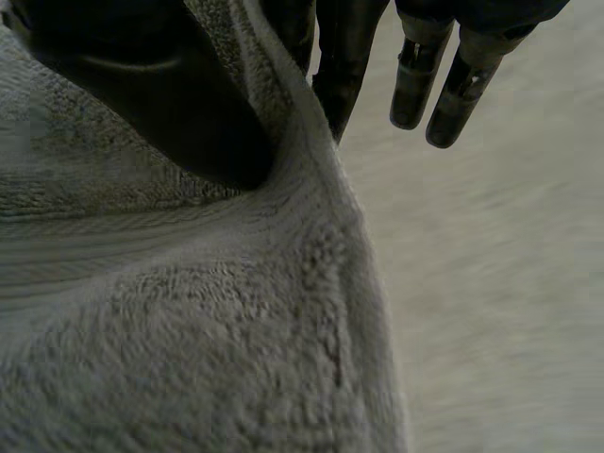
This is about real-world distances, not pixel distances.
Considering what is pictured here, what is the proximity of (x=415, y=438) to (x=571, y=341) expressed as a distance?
252 mm

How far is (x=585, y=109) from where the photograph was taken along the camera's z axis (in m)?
0.45

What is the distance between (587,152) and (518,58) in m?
0.15

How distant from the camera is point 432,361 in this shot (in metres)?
0.53

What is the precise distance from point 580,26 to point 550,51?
0.04 metres

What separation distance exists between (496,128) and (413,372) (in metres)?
0.36

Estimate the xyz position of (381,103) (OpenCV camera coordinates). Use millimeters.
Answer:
(119, -173, 534)

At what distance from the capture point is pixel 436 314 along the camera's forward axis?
524mm

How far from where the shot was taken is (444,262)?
20.33 inches

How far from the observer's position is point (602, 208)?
1.489 ft

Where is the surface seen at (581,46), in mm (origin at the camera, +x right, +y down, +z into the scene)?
(348, -217, 453)

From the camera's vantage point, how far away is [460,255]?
0.51 meters

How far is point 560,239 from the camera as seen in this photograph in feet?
1.54

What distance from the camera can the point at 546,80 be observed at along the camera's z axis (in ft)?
1.53
